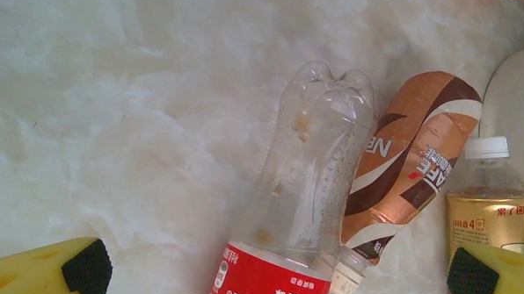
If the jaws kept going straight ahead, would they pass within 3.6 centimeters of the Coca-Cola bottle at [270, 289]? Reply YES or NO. NO.
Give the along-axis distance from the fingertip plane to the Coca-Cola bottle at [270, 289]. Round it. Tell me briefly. It's 5 centimeters.
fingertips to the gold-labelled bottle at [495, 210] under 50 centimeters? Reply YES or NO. YES.
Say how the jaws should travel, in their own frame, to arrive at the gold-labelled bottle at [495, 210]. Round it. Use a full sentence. Move the gripper 16 centimeters to the right, 9 centimeters down and 13 centimeters forward.
